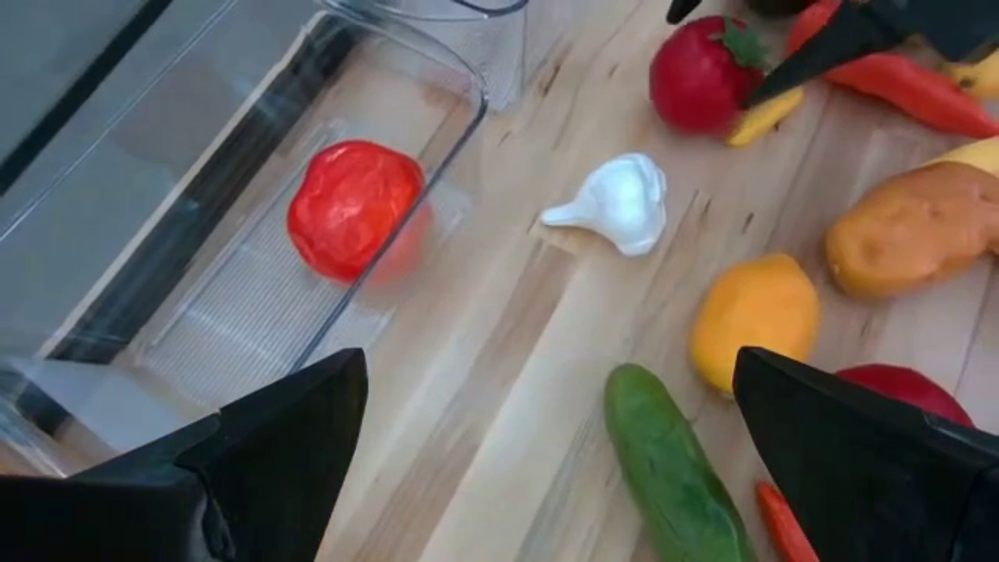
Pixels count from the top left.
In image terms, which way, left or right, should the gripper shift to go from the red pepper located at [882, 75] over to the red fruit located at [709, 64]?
left
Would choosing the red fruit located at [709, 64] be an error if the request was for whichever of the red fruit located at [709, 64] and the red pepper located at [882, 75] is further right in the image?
yes
